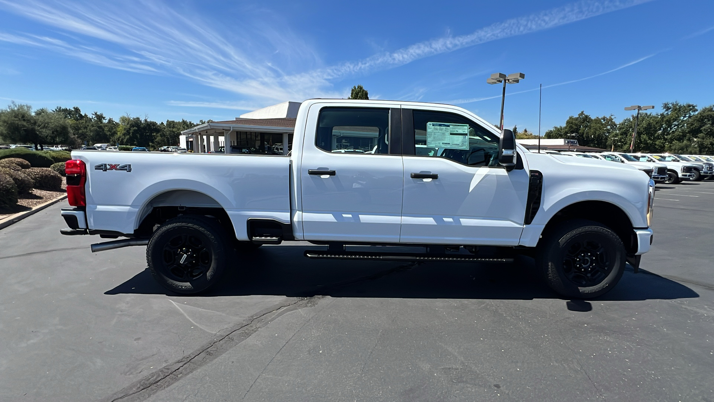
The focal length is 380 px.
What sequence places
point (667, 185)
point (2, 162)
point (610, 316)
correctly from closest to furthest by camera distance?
point (610, 316)
point (2, 162)
point (667, 185)

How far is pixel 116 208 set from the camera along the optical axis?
13.6ft

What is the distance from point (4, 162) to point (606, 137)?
251 ft

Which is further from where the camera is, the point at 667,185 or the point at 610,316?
the point at 667,185

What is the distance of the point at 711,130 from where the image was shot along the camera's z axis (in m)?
49.2

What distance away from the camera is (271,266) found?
5.48 m

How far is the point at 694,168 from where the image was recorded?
2302cm

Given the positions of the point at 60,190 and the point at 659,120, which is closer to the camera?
the point at 60,190

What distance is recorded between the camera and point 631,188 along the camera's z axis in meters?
4.04

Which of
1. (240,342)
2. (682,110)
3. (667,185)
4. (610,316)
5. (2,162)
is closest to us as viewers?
(240,342)

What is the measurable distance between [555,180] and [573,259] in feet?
3.05

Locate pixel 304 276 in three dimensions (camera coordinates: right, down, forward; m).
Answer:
(-0.71, 1.00, 5.07)

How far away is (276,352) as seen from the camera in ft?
10.4

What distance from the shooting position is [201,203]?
4371mm

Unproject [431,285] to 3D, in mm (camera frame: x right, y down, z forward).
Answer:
(938, 1056, 4766)

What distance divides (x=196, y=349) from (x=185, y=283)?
4.15ft

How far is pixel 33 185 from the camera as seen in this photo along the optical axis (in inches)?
455

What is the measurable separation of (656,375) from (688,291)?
2.51 meters

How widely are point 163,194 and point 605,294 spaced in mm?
5272

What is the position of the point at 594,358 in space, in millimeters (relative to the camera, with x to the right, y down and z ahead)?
(1958, 1296, 3129)

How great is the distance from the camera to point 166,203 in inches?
172

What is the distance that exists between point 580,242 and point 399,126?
2337mm

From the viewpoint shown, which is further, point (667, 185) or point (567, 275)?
point (667, 185)
